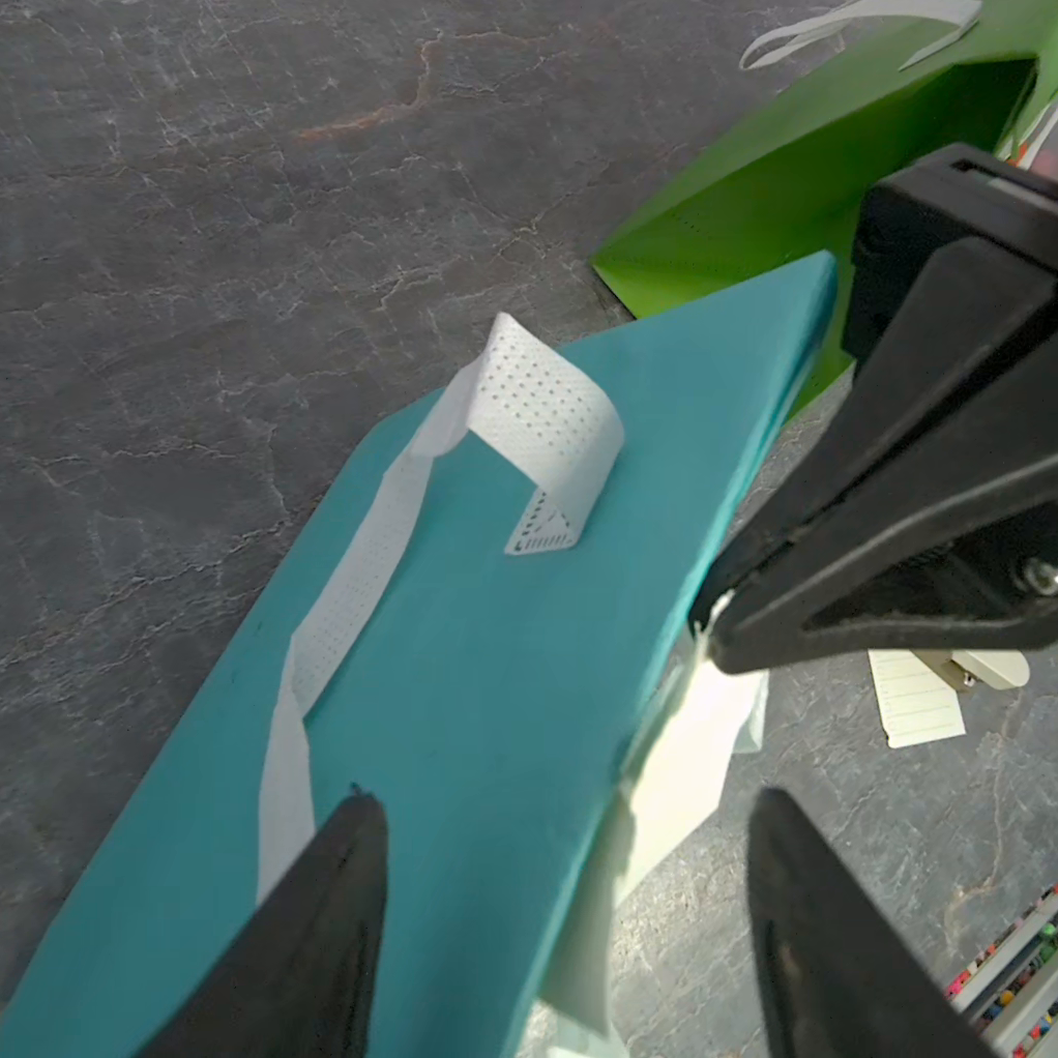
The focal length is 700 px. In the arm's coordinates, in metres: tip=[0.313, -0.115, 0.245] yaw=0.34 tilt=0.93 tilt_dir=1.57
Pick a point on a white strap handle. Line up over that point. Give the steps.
White strap handle: at (520, 392)
Where the gripper would land: (548, 831)
Gap right in the image ≈ 0.001 m
Gap up in the image ≈ 0.071 m
Image right, in the arm's axes = (cos(yaw), sin(yaw)) = (cos(0.34), sin(0.34)) = (0.943, 0.333)
Image up, in the arm's axes = (-sin(yaw), cos(yaw)) = (-0.333, 0.943)
Move = gap right × image right + gap up × image up = 0.001 × (0.943, 0.333) + 0.071 × (-0.333, 0.943) = (-0.023, 0.067) m
Target = tip + move = (0.313, -0.115) + (-0.023, 0.067) = (0.290, -0.048) m
Distance to move = √((-0.023)² + 0.067²) = 0.071 m
Lined up before the move (within 0.02 m)? 0.071 ≥ 0.02, so no
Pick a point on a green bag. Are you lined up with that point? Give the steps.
Green bag: at (762, 203)
Where the gripper would land: (548, 831)
Gap right in the image ≈ 0.156 m
Gap up in the image ≈ 0.232 m
Image right, in the arm's axes = (cos(yaw), sin(yaw)) = (cos(0.34), sin(0.34)) = (0.943, 0.333)
Image up, in the arm's axes = (-sin(yaw), cos(yaw)) = (-0.333, 0.943)
Move = gap right × image right + gap up × image up = 0.156 × (0.943, 0.333) + 0.232 × (-0.333, 0.943) = (0.070, 0.271) m
Target = tip + move = (0.313, -0.115) + (0.070, 0.271) = (0.383, 0.156) m
Distance to move = √(0.070² + 0.271²) = 0.280 m
Lined up (within 0.02 m)? 0.280 ≥ 0.02, so no
